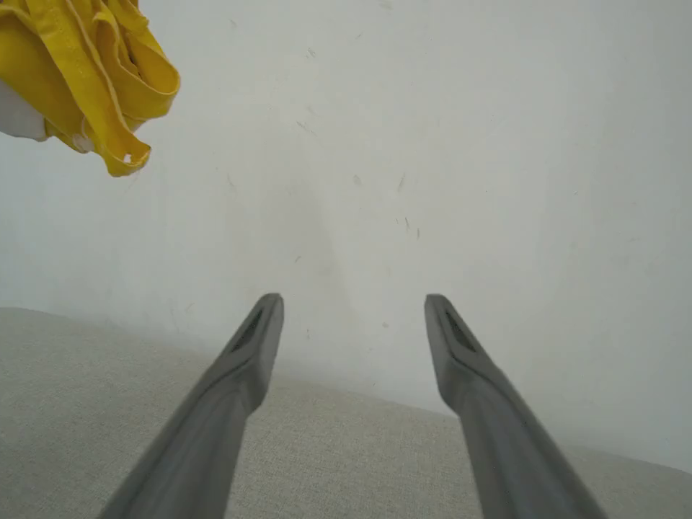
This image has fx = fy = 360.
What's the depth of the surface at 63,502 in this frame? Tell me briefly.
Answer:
The surface at 63,502 lies at roughly 24.6 cm from the camera.
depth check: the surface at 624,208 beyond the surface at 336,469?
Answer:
yes
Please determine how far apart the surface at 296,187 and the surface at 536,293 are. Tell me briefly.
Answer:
The surface at 296,187 and the surface at 536,293 are 36.5 cm apart.
